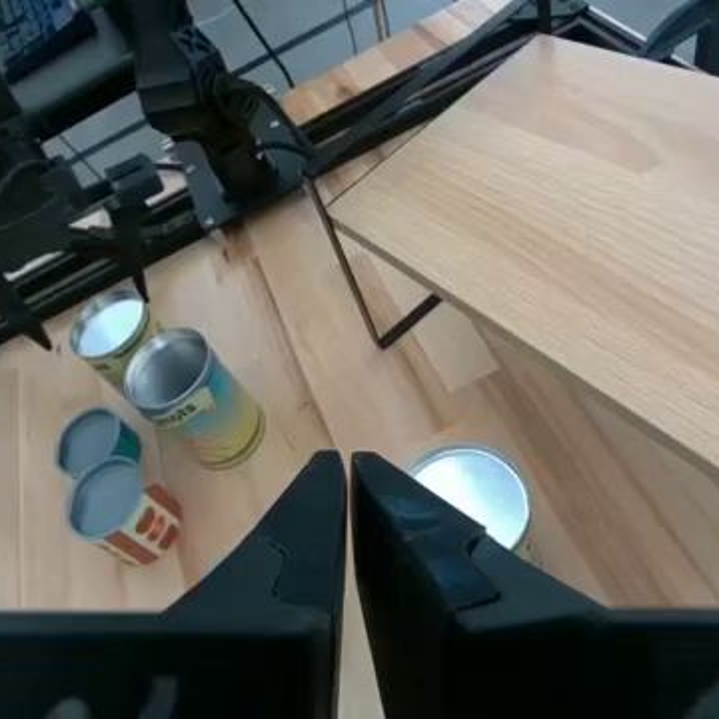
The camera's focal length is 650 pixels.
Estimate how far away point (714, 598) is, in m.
0.35
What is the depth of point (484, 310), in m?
0.33
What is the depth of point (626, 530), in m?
0.38
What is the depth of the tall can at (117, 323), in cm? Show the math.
Actual size ~ 6.6 cm
Edges: (91, 364), (136, 294)
Size in pixels = sqrt((136 - 91)**2 + (364 - 294)**2) = 83 px
Depth = focal length * actual size / size in pixels = 650 * 6.6 / 83 = 51.7 cm
